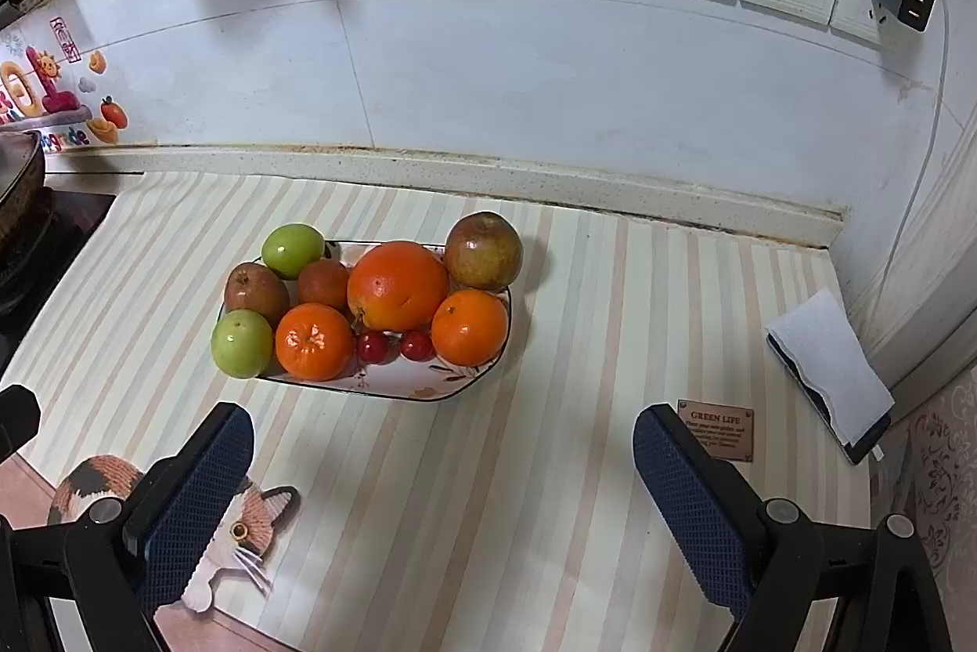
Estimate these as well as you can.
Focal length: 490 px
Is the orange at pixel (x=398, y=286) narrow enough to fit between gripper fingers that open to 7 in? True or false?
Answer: True
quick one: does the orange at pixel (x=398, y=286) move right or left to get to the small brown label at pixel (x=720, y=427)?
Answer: Right
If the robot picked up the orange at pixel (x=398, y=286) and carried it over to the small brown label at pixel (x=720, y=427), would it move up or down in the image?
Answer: Down
